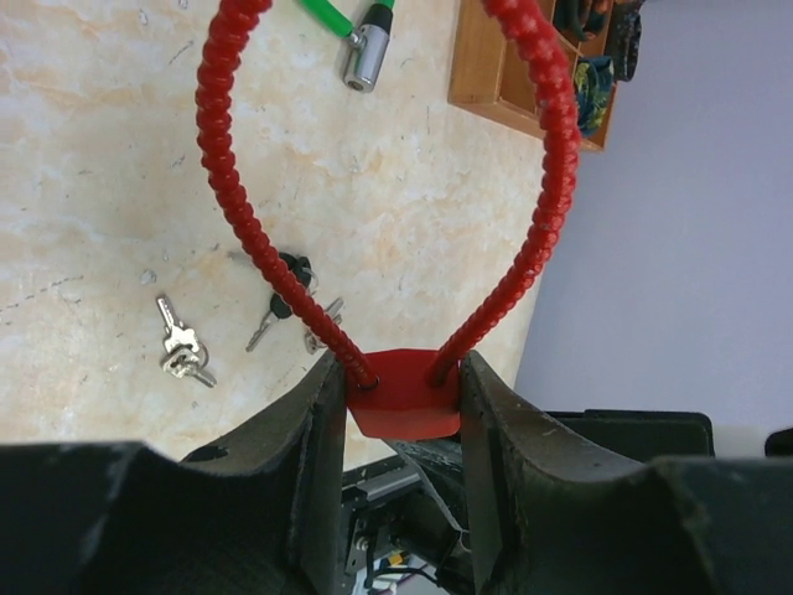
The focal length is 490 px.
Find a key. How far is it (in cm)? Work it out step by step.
Pixel: (177, 335)
Edge pixels: (158, 296), (182, 345)
Size in pixels = sqrt((182 - 158)^2 + (345 - 296)^2) = 55 px
Actual size: about 3.3 cm
Depth = focal length * actual size / size in pixels = 490 * 3.3 / 55 = 29.4 cm
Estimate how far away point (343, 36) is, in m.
0.318
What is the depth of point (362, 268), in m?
0.406
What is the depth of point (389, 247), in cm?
42.7
